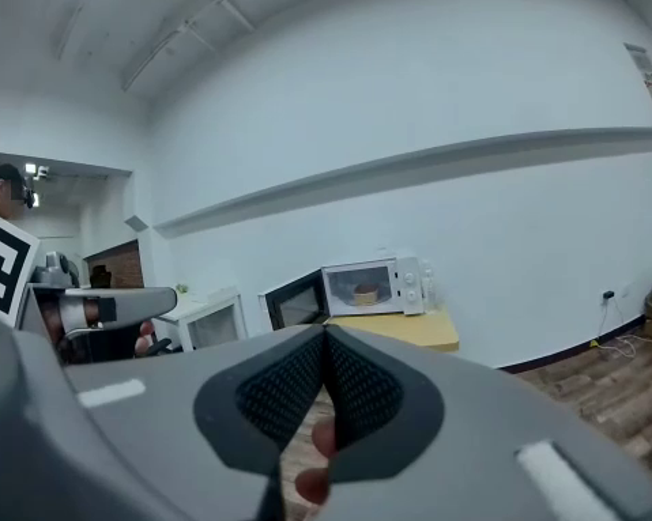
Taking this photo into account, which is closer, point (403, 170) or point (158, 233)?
point (403, 170)

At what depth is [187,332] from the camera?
1258 millimetres

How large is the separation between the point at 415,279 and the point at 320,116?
1.106 meters

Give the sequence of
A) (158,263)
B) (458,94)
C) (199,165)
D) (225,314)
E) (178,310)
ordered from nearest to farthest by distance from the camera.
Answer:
(458,94) → (178,310) → (199,165) → (225,314) → (158,263)

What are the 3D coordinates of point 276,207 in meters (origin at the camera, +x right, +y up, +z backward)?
(-0.374, 0.397, -1.495)

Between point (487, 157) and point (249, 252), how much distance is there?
183.6 cm

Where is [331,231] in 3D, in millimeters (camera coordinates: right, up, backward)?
(36, 191, -1364)

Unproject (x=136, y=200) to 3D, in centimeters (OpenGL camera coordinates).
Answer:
(-221.7, 61.8, -182.8)

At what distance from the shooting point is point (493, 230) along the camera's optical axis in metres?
0.995

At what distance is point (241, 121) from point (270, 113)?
28.6 cm

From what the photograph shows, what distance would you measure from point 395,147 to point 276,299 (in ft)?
3.193

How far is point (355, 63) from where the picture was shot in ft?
3.107

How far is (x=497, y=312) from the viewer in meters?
1.053

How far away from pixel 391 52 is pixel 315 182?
1.016 metres

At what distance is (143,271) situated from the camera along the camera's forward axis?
216.1 centimetres

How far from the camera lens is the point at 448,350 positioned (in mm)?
600

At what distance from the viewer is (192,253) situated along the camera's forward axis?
197.8cm

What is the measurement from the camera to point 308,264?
146.8 cm

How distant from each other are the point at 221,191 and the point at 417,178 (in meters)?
1.456

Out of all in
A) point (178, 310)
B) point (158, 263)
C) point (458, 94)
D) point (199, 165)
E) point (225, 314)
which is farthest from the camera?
point (158, 263)

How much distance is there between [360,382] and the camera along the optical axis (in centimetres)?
8.5

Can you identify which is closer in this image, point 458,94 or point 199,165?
point 458,94

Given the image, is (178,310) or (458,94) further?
(178,310)
